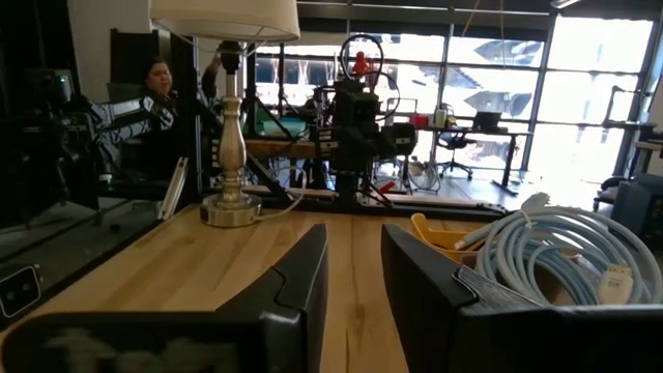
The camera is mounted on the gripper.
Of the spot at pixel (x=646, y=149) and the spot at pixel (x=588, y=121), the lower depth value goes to the spot at pixel (x=646, y=149).
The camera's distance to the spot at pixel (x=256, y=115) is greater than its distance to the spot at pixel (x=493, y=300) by 2.00 meters.
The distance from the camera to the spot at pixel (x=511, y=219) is 0.37 meters.
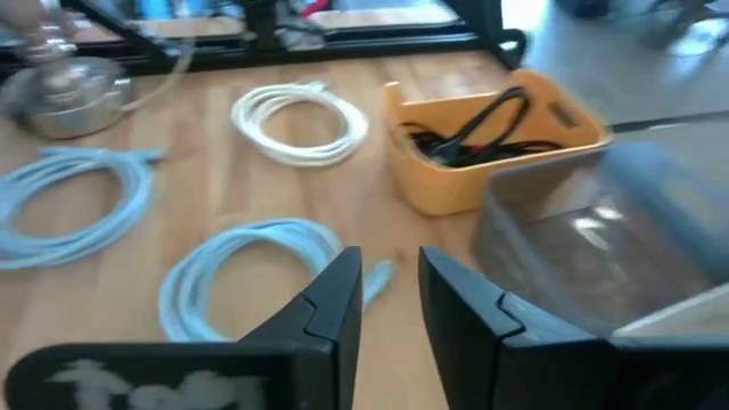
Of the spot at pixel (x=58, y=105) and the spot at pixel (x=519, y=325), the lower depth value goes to the spot at pixel (x=519, y=325).
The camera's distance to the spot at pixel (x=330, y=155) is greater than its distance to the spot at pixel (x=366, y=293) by 0.11 meters.
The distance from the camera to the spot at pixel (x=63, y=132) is 0.41 meters.
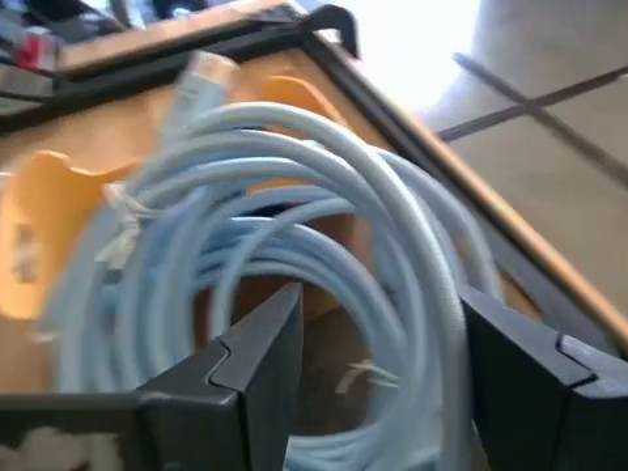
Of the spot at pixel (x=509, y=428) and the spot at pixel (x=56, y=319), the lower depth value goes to the spot at pixel (x=509, y=428).
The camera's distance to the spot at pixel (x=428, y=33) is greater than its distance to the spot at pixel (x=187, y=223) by 2.18 meters.
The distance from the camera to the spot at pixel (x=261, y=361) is 0.07 meters.
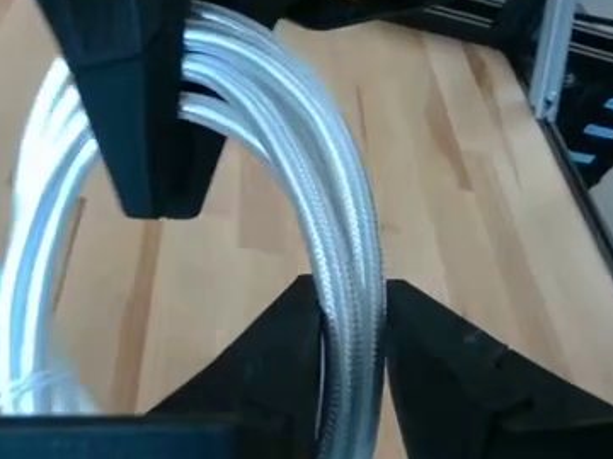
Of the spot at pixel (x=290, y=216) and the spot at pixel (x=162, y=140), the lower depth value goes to the spot at pixel (x=162, y=140).
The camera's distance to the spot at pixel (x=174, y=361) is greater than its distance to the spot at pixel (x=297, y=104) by 0.16 meters.
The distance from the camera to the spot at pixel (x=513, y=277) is 0.37 meters.
